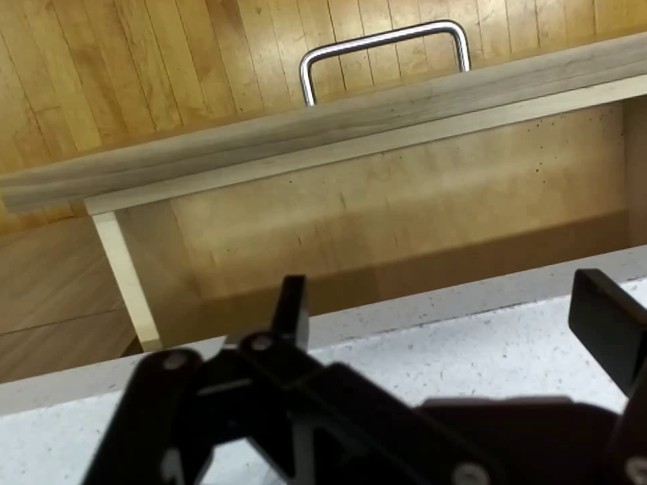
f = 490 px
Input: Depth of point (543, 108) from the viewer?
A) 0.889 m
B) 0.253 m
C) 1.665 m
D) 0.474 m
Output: B
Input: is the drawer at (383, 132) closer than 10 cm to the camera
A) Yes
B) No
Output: B
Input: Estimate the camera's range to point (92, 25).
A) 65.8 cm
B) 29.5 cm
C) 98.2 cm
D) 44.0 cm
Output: C
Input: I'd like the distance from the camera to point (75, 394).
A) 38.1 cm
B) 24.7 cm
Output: B
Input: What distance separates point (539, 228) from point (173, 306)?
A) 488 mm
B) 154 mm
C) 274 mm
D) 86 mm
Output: C
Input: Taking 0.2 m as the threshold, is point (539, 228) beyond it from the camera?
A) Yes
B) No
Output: A
